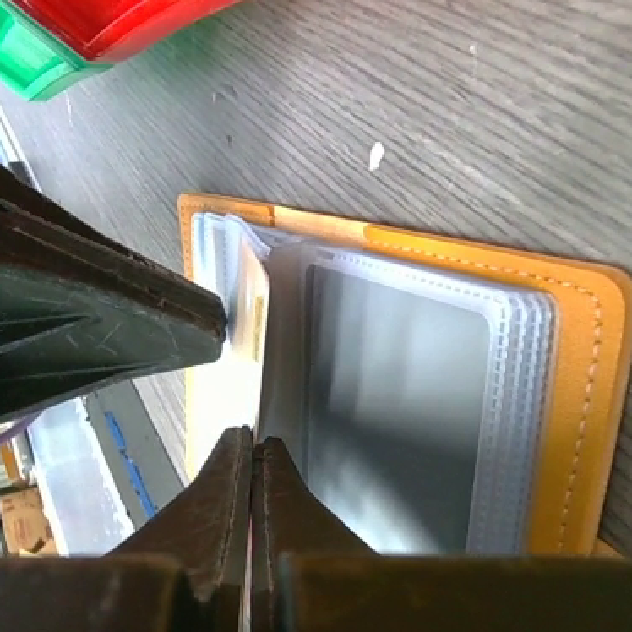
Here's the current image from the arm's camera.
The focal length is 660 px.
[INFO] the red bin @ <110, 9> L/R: left
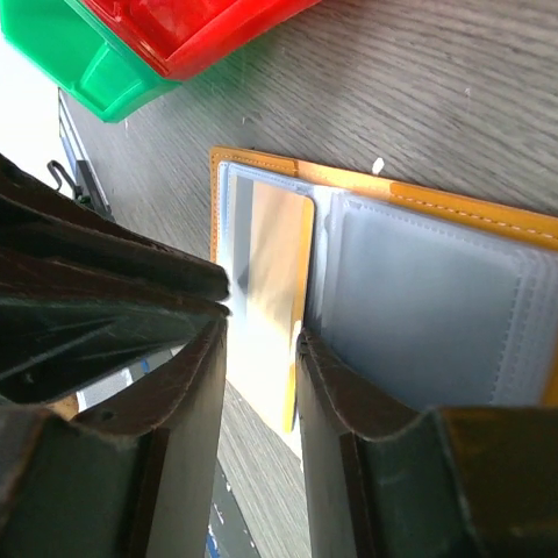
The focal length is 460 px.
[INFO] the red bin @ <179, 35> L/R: left
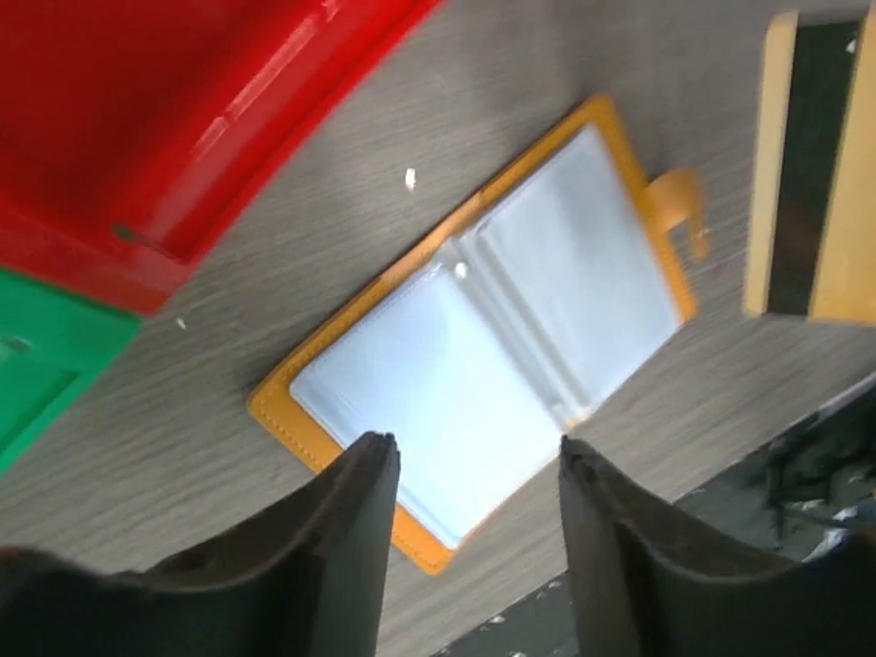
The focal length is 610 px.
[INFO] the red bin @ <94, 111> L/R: left
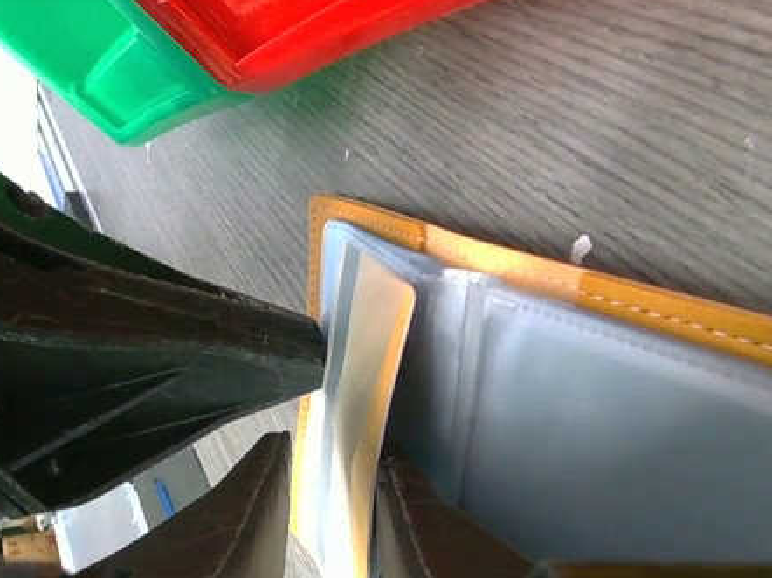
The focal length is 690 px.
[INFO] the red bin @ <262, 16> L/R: left
